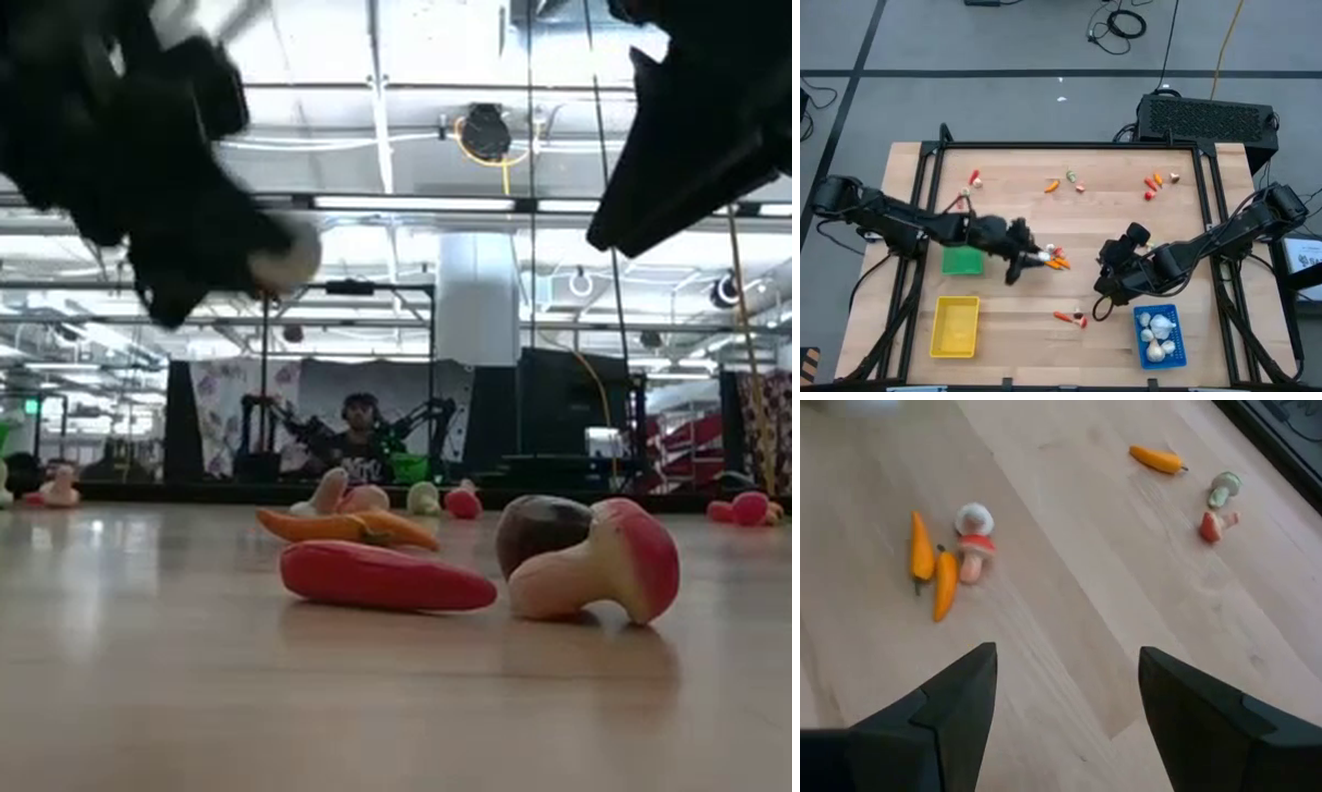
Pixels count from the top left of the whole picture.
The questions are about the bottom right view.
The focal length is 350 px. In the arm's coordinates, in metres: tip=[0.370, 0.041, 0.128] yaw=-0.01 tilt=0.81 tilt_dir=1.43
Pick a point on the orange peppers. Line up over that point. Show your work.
Orange peppers: at (946, 585)
Spot straight below the gripper: (1026, 714)
Gap right in the picture: about -0.061 m
Gap up in the picture: about 0.083 m
Picture right, in the arm's axes = (cos(yaw), sin(yaw)) = (cos(-0.01), sin(-0.01)) = (1.000, -0.010)
Picture up, in the arm's axes = (-sin(yaw), cos(yaw)) = (0.010, 1.000)
Move = gap right * picture right + gap up * picture up = -0.061 * (1.000, -0.010) + 0.083 * (0.010, 1.000) = (-0.060, 0.084) m
Goal = tip + move = (0.370, 0.041) + (-0.060, 0.084) = (0.310, 0.125) m
Distance to move = sqrt((-0.060)^2 + 0.084^2) = 0.103 m
Lined up before moving (within 0.02 m)? 0.103 >= 0.02, so no
